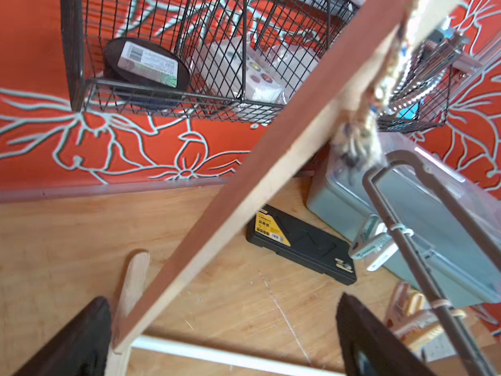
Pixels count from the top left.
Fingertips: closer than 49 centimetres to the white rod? Yes.
